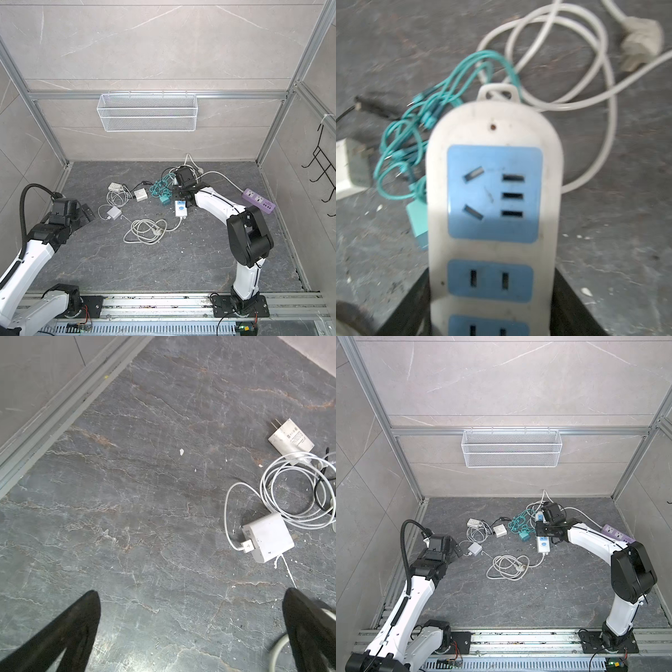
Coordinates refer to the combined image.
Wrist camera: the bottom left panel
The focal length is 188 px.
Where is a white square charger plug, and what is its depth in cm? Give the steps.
Pixel: (267, 536)
Edges: (252, 544), (287, 529)
Apparent size = √((287 − 252)² + (544 − 529)²) = 38 px
True size ≈ 5.3 cm
Distance = focal length × true size ÷ apparent size = 188 × 5.3 ÷ 38 = 26.2 cm
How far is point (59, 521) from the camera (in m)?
0.232
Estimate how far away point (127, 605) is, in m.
0.224
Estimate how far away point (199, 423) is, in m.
0.304
